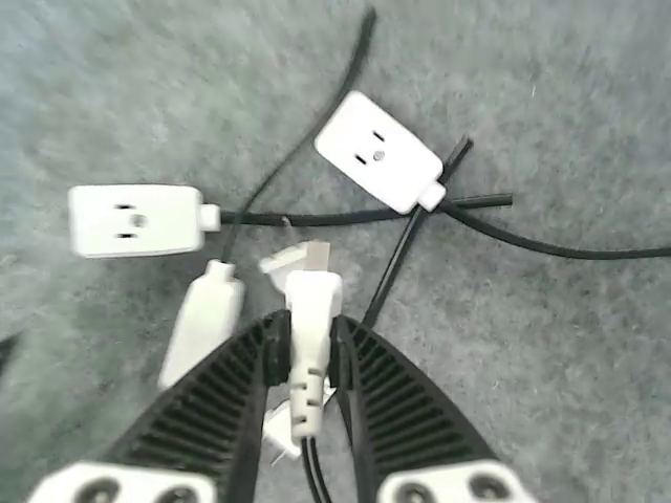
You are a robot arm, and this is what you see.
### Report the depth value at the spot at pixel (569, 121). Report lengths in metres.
0.219

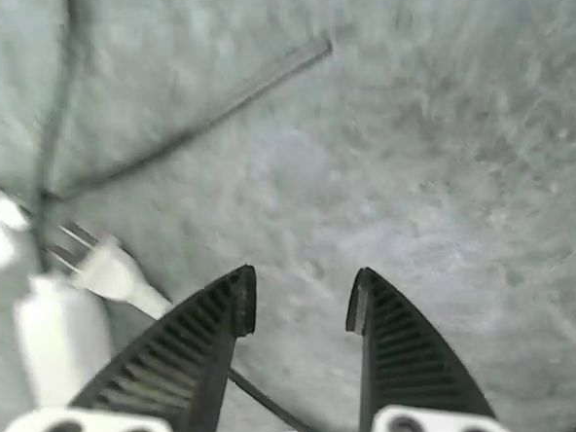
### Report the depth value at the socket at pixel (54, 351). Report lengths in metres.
0.167

